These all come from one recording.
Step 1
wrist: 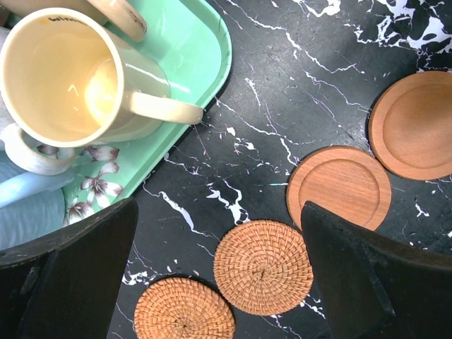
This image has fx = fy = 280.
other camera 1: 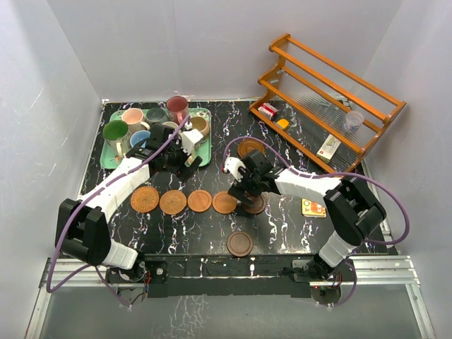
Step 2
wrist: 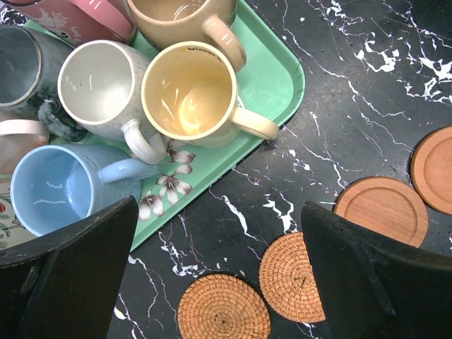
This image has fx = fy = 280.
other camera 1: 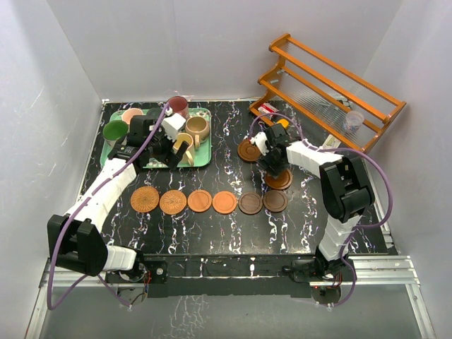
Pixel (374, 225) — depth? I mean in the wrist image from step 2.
11.2 inches
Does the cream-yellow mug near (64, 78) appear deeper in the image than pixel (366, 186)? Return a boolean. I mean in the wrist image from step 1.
False
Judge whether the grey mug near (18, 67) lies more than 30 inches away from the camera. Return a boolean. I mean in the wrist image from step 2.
False
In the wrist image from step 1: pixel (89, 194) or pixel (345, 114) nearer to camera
Pixel (345, 114)
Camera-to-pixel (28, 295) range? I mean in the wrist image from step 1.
2.6 inches
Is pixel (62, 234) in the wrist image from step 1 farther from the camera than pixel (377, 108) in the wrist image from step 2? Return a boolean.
False
